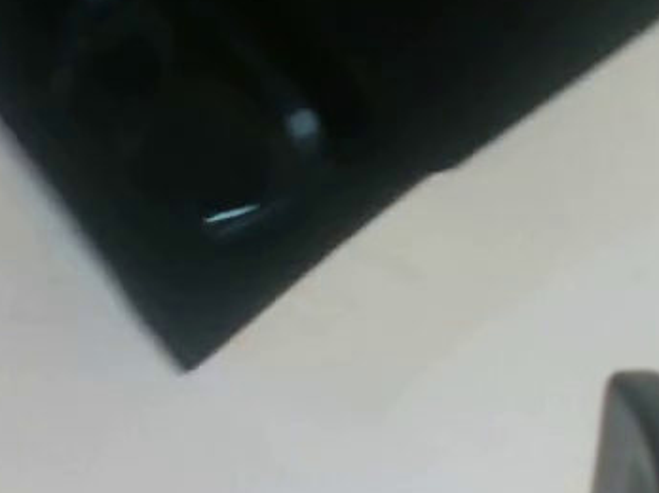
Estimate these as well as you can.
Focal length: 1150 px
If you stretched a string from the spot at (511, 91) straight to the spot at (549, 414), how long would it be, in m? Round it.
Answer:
Around 0.08 metres.
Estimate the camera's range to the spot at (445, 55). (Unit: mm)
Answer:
It's about 227 millimetres away.
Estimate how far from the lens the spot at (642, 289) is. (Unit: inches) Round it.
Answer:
11 inches.
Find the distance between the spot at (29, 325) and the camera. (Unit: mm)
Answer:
263 millimetres or so.
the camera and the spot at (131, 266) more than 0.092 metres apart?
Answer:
yes
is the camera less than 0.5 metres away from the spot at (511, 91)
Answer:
yes
